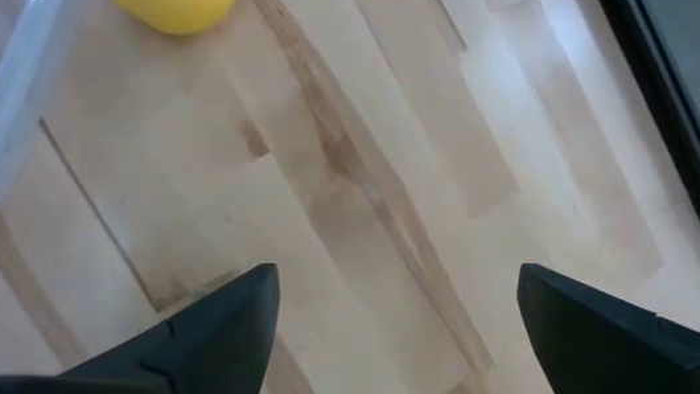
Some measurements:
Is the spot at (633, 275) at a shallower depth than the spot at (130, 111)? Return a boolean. false
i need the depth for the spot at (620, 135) 0.31 m
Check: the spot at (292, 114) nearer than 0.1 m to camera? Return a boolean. false
